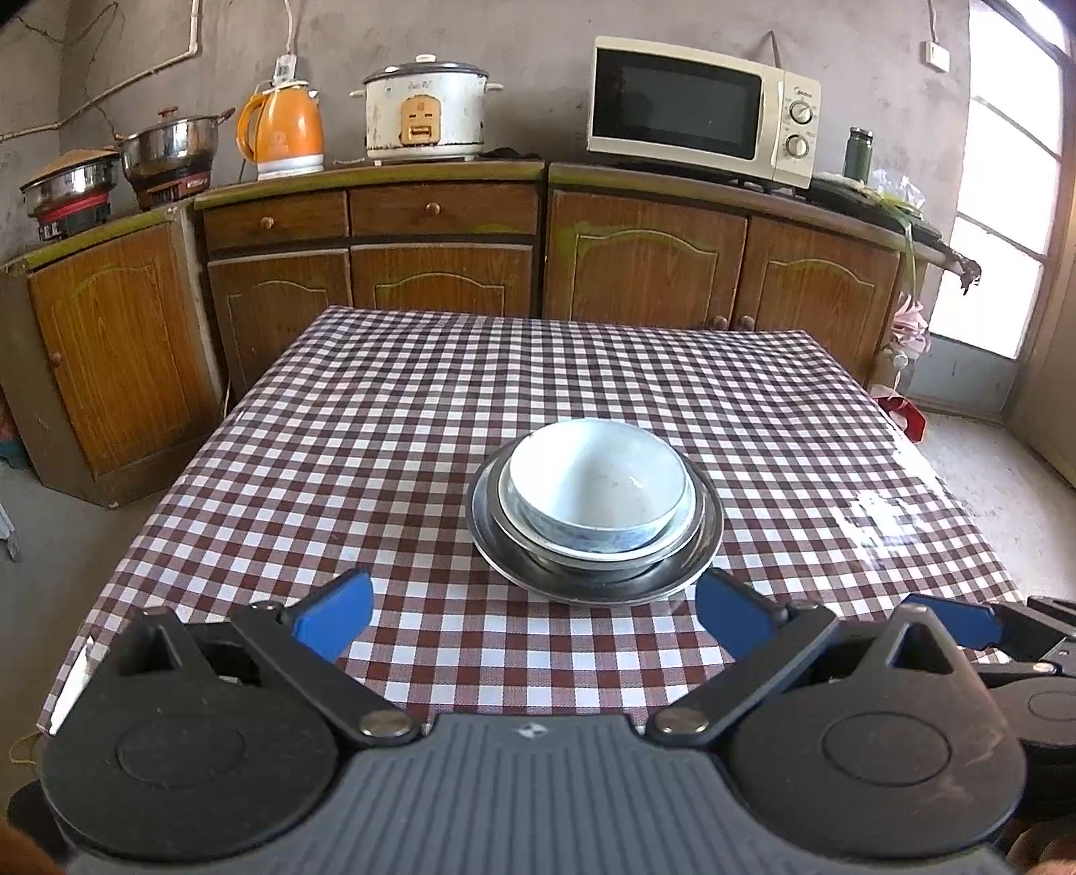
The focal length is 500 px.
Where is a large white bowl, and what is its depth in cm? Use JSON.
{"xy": [596, 484], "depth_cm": 37.2}
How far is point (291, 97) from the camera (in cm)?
80.0
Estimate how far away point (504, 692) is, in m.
0.29
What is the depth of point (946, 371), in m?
1.54
